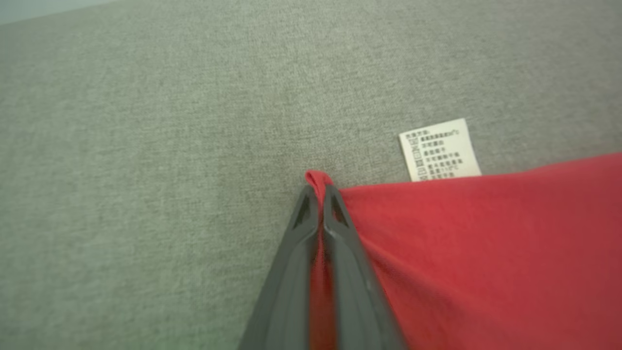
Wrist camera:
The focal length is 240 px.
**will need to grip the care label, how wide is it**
I'd say 1.2 in.

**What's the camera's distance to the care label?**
Approximately 3.8 in.

